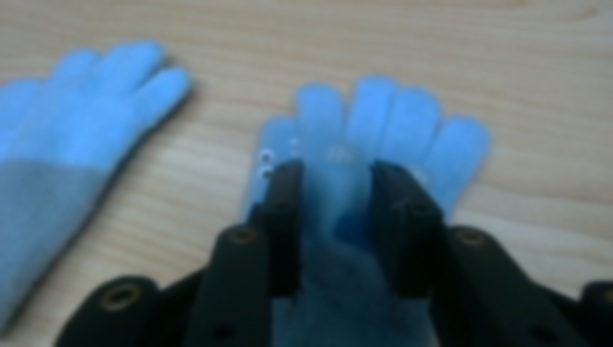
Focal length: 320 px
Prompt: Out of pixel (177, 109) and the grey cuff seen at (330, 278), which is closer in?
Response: the grey cuff seen at (330, 278)

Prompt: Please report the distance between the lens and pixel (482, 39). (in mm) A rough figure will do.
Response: about 153 millimetres

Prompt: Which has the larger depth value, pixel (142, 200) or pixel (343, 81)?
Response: pixel (343, 81)

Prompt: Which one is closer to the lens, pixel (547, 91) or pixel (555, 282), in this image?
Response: pixel (555, 282)

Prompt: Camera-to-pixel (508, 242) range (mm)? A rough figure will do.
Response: about 109 millimetres

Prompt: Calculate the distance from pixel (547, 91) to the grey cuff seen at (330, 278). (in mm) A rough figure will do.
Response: about 128 millimetres

